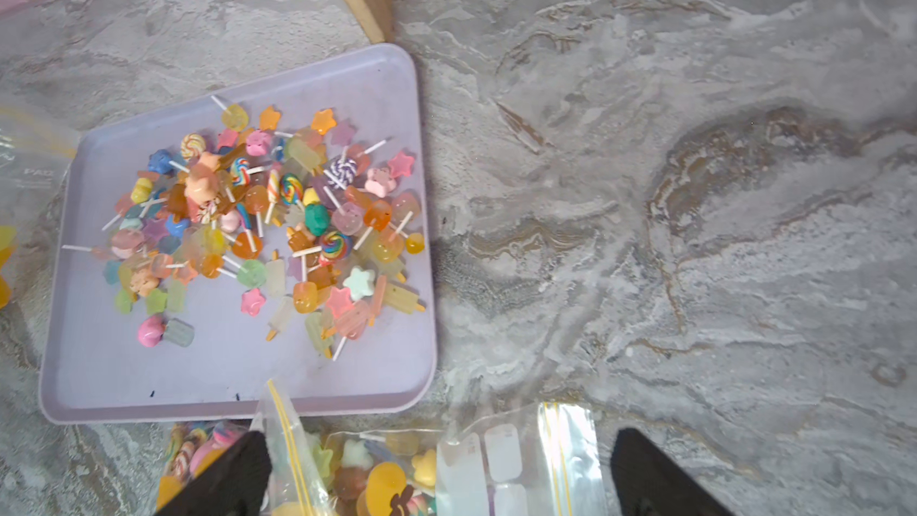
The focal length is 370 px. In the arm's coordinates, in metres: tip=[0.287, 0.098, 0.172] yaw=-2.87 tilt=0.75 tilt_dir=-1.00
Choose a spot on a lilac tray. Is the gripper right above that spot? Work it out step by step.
Lilac tray: pixel (102, 375)
Where the gripper would land: (499, 384)
Error right in the image: about -0.358 m
Error up in the image: about -0.005 m, ignoring height (the point only appears above the landing spot because of the viewpoint)
Image right, in the arm's axes = (cos(yaw), sin(yaw)) = (cos(-2.87), sin(-2.87)) = (-0.963, -0.268)
Image up, in the arm's axes = (-sin(yaw), cos(yaw)) = (0.268, -0.963)
Move = error right * image right + error up * image up = -0.358 * (-0.963, -0.268) + (-0.005) * (0.268, -0.963) = (0.343, 0.101) m
Goal = tip + move = (0.287, 0.098) + (0.343, 0.101) = (0.630, 0.199) m
Distance to move = sqrt(0.343^2 + 0.101^2) = 0.358 m
Lined up (within 0.02 m)? 0.358 >= 0.02, so no
